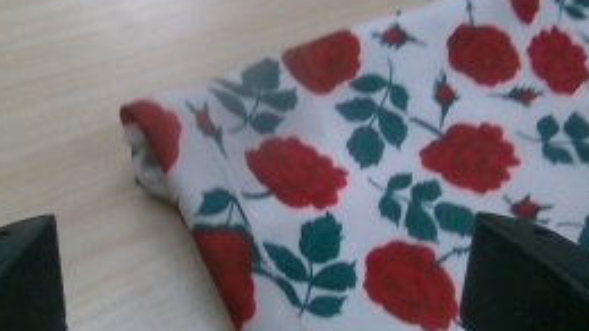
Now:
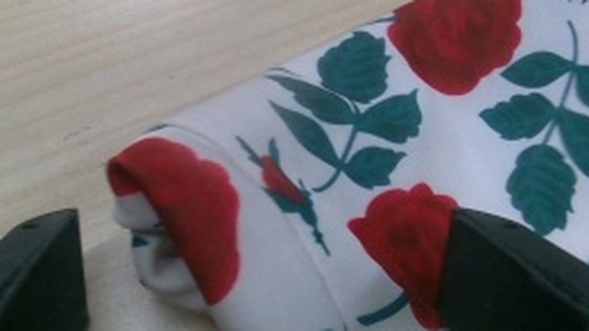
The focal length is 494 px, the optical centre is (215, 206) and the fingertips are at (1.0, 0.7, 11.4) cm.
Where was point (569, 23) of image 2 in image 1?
[388, 60]
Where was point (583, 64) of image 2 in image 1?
[395, 83]
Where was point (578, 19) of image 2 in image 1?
[393, 58]
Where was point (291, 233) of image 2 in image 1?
[209, 145]
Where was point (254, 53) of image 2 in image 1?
[210, 72]
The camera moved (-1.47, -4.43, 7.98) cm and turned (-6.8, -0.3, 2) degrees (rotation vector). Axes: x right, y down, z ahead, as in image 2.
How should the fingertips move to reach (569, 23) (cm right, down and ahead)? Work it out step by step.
Match in image 1: (388, 60)
Lens distortion: small
With the camera's turn undone = (388, 60) rotated by (6.8, 0.3, -2) degrees = (392, -13)
Shift in x = 392 - 569 = -177 px
Pixels from centre = 392 - 215 = 177 px
Depth = (focal length * move right - pixels from centre * move ahead) / shift = (494 * (-1.47) - 177 * 7.98) / (-177) = (-726.18 - 1412.46) / (-177) = -2138.64 / (-177) = 12.1 cm
Right of the camera = (x - centre x) * depth / focal length = (569 - 215) * 12.1 / 494 = 8.7 cm
Down from the camera = (y - centre y) * depth / focal length = (23 - 206) * 12.1 / 494 = -4.5 cm
Offset = (right, down, depth) - fingertips = (8.7, -4.5, 12.1) - (1.0, 0.7, 11.4) = (7.7, -5.2, 0.7) cm
Between the fingers? no
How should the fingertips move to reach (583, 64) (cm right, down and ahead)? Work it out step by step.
Match in image 1: (395, 83)
Lens distortion: small
With the camera's turn undone = (395, 83) rotated by (6.8, 0.3, -2) degrees = (399, 12)
Shift in x = 399 - 583 = -184 px
Pixels from centre = 399 - 215 = 184 px
Depth = (focal length * move right - pixels from centre * move ahead) / shift = (494 * (-1.47) - 184 * 7.98) / (-184) = (-726.18 - 1468.32) / (-184) = -2194.5 / (-184) = 11.9 cm
Right of the camera = (x - centre x) * depth / focal length = (583 - 215) * 11.9 / 494 = 8.9 cm
Down from the camera = (y - centre y) * depth / focal length = (64 - 206) * 11.9 / 494 = -3.4 cm
Offset = (right, down, depth) - fingertips = (8.9, -3.4, 11.9) - (1.0, 0.7, 11.4) = (7.9, -4.1, 0.5) cm
Between the fingers? no
